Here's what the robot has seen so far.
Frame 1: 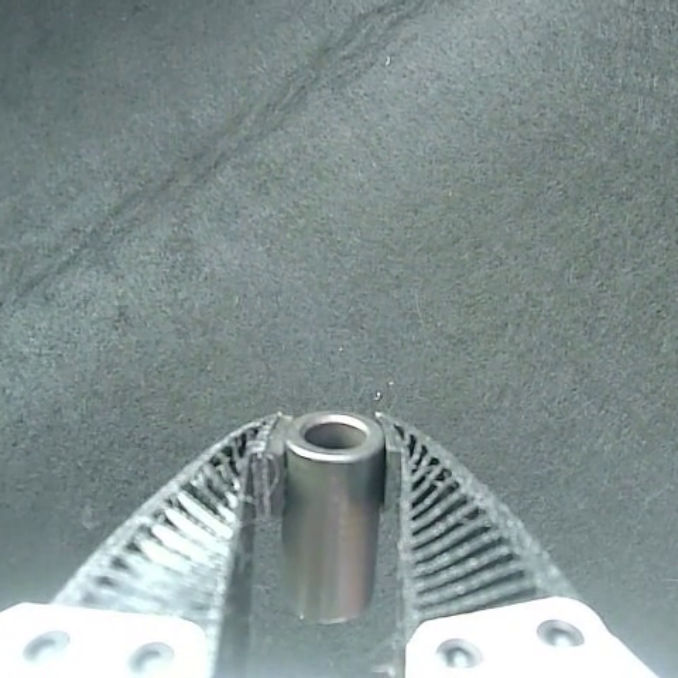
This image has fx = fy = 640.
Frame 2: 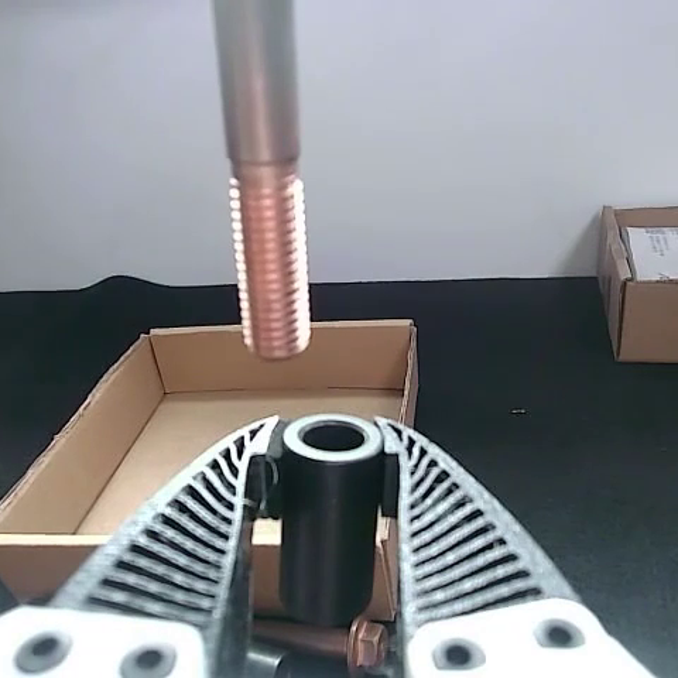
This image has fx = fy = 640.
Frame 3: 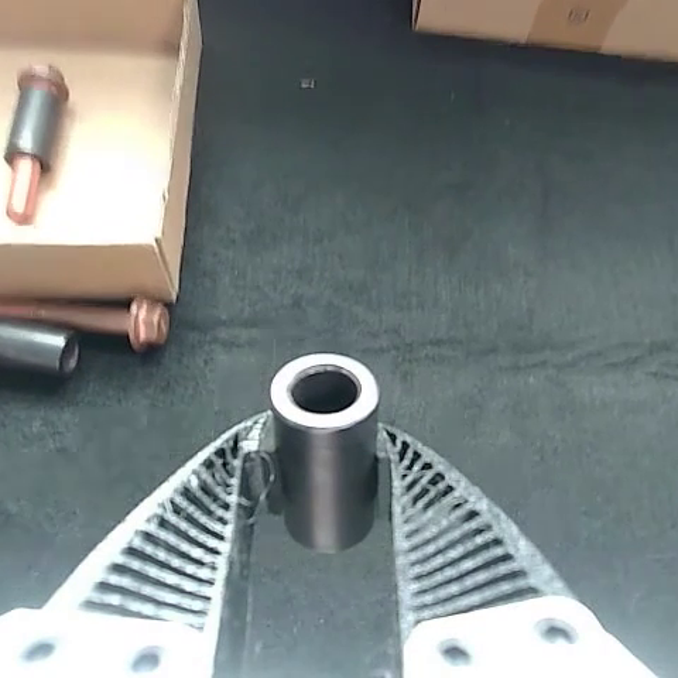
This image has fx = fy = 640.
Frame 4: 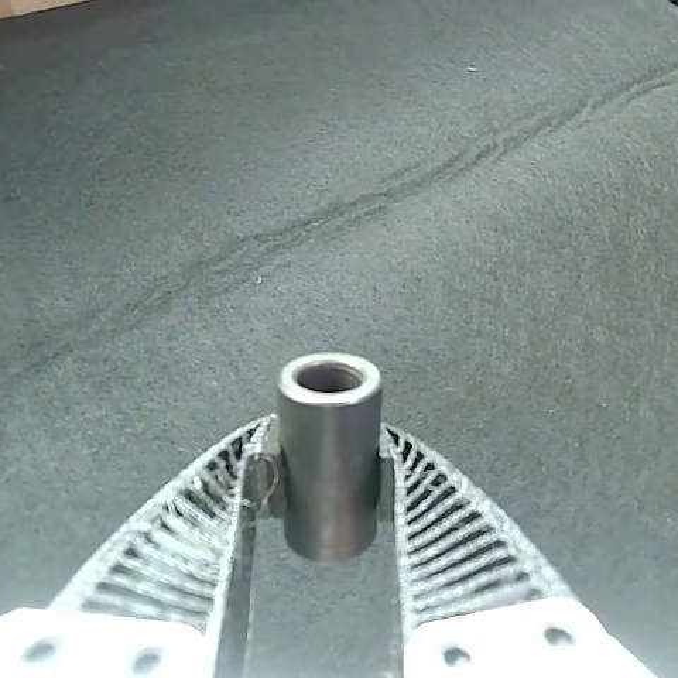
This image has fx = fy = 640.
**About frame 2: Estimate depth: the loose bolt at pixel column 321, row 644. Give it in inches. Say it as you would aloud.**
nine inches

